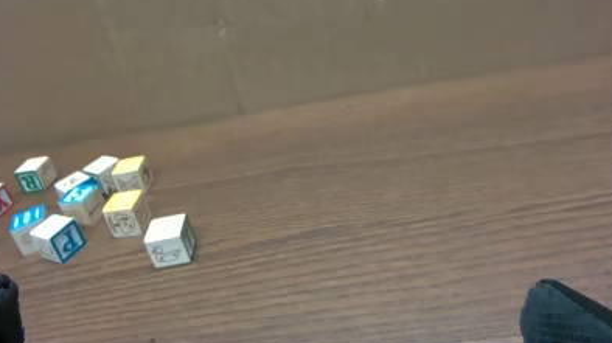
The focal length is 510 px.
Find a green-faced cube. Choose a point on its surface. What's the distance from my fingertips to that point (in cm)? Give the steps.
Where the fingertips would meet: pixel (281, 303), depth ≈ 9.5 cm
Green-faced cube: pixel (36, 174), depth ≈ 58.4 cm
Forward = object depth - fingertip depth = 58.4 - 9.5 = 48.9 cm
Right of the fingertips ≈ -28.7 cm
Down from the fingertips ≈ 3.0 cm
Straight-line distance = √(forward² + right² + down²) = √(48.9² + (-28.7)² + 3.0²) = 56.8 cm
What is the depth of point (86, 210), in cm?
49.0
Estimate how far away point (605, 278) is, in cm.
30.4
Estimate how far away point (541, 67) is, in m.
0.58
